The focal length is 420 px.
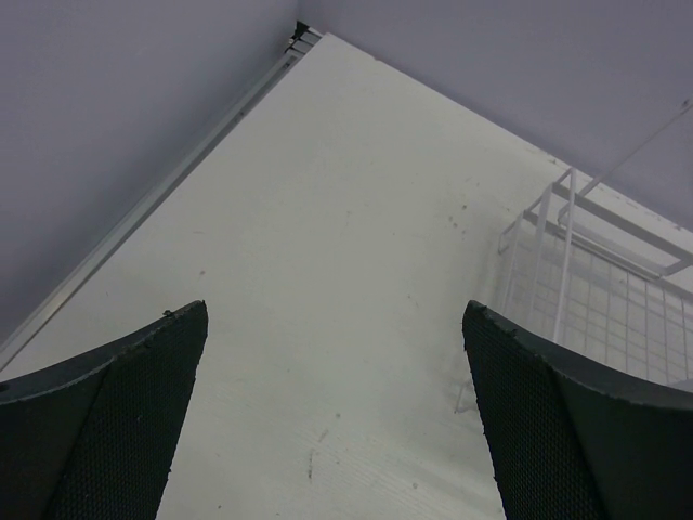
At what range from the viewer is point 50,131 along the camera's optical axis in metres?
0.333

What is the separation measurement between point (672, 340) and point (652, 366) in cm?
6.2

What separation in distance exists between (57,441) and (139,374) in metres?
0.027

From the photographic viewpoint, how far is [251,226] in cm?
47.0

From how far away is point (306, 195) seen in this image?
1.679 ft

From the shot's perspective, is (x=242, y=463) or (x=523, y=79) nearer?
(x=242, y=463)

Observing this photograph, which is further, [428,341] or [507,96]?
[507,96]

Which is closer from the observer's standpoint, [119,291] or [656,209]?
[119,291]

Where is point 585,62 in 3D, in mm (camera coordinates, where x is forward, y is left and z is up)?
(580, -322, 279)

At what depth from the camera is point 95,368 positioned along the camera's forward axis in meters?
0.084

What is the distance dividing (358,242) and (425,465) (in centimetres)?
24.6

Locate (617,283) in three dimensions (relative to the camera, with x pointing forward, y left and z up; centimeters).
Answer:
(57.9, -36.6, -2.8)

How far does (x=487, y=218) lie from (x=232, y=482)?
437 millimetres

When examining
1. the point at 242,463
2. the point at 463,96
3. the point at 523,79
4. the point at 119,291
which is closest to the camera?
the point at 242,463

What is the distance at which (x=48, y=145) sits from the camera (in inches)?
13.34

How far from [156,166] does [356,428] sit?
372 millimetres

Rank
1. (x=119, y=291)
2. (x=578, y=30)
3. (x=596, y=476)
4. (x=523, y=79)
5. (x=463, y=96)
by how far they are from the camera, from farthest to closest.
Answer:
1. (x=463, y=96)
2. (x=523, y=79)
3. (x=578, y=30)
4. (x=119, y=291)
5. (x=596, y=476)

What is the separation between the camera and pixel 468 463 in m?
0.404

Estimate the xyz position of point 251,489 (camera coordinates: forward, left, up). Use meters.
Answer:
(0.347, 0.084, -0.187)

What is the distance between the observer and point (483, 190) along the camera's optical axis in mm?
600

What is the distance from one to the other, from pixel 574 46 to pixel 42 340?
708mm

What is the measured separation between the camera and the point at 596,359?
1.656ft

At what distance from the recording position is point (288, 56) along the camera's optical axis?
65.7 cm
